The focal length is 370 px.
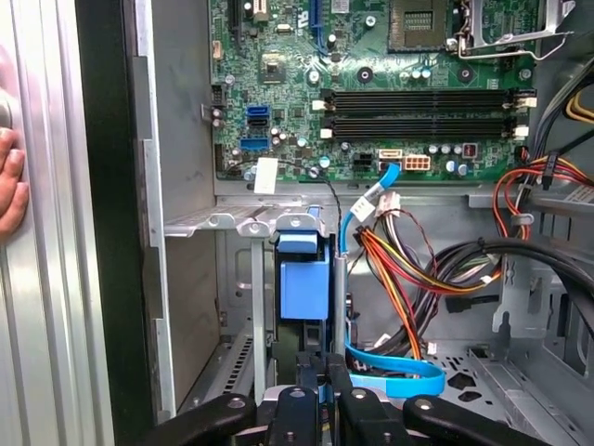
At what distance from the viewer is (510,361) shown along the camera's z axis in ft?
1.004

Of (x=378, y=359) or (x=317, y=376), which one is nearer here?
(x=317, y=376)

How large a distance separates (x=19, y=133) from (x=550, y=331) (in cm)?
49.7

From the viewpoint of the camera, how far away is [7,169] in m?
0.316

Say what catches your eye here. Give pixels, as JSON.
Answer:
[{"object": "cables", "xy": [408, 280]}]

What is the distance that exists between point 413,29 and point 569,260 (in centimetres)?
19.4

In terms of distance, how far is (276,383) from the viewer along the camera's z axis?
6.97 inches

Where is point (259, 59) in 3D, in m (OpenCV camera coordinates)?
(-0.030, -0.132, 0.287)

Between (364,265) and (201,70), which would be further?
(364,265)

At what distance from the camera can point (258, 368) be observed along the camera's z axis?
17.6cm

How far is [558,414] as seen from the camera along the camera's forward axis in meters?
0.240

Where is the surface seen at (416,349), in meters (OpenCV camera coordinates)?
(0.081, 0.083, 0.248)

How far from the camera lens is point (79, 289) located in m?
0.349

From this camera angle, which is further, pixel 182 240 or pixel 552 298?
pixel 552 298

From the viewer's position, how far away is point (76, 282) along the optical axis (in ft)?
1.143

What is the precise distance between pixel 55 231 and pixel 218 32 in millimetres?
235

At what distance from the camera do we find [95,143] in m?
0.145

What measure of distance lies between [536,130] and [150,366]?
0.304 metres
